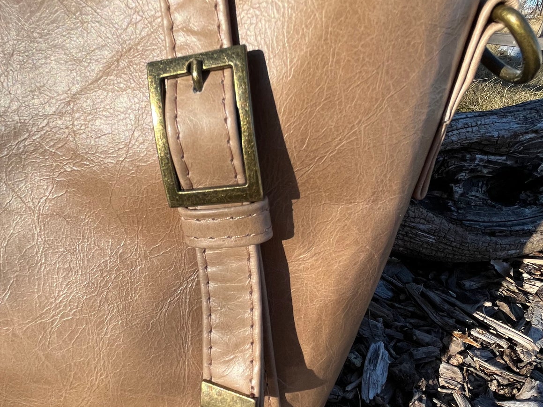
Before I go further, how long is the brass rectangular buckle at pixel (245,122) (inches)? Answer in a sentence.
Based on the photo, the length of the brass rectangular buckle at pixel (245,122) is estimated at 1.7 inches.
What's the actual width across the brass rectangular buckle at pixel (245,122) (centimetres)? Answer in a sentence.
The brass rectangular buckle at pixel (245,122) has a width of 2.8 centimetres.
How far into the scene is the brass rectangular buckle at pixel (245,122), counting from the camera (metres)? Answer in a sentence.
The brass rectangular buckle at pixel (245,122) sits 0.150 metres from the camera.
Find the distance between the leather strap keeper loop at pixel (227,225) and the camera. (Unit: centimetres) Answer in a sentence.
The estimated depth of the leather strap keeper loop at pixel (227,225) from the camera is 16.0 centimetres.
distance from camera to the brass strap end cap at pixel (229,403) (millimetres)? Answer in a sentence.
From where the picture was taken, the brass strap end cap at pixel (229,403) is about 170 millimetres away.
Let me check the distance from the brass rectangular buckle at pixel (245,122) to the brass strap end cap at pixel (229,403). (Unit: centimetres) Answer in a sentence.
distance from the brass rectangular buckle at pixel (245,122) to the brass strap end cap at pixel (229,403) is roughly 8.9 centimetres
